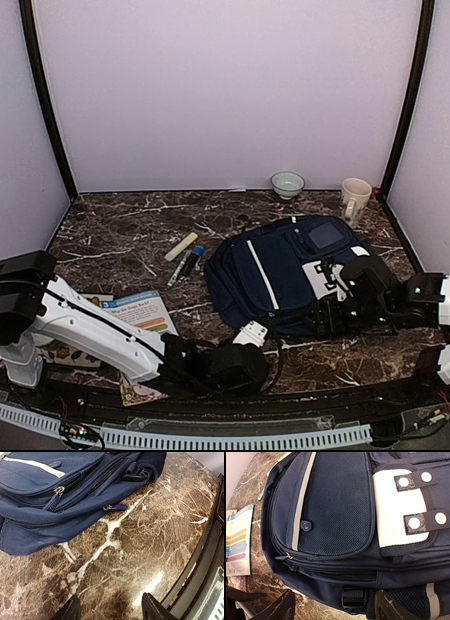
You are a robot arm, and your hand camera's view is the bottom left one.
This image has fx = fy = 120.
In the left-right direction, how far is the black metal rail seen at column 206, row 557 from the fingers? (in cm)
15.1 centimetres to the right
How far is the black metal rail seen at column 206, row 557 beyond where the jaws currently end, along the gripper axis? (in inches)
approx. 2.2 inches
